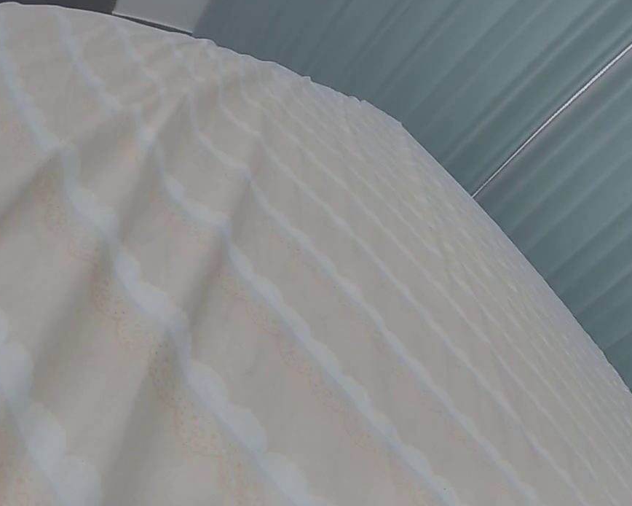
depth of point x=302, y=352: 22 cm.
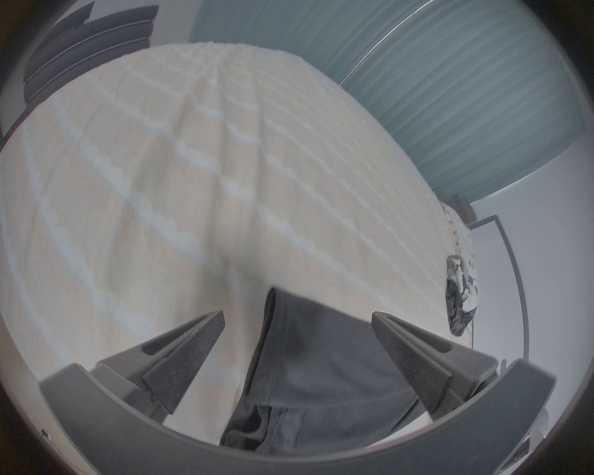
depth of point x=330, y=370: 14 cm.
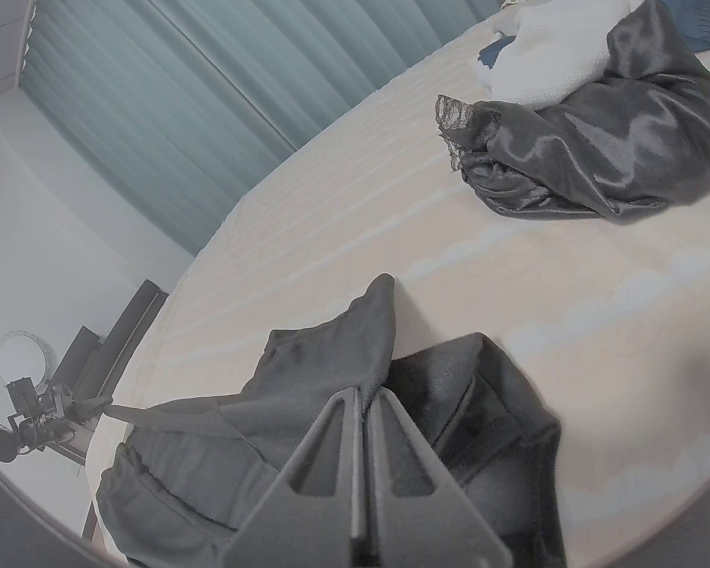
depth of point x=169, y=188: 179 cm.
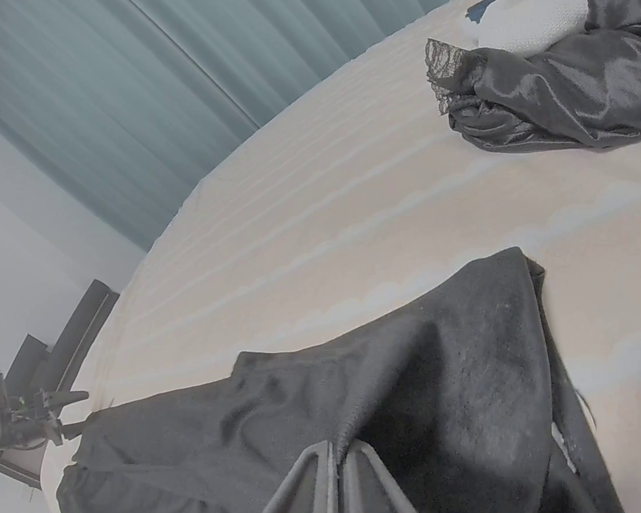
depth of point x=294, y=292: 25 cm.
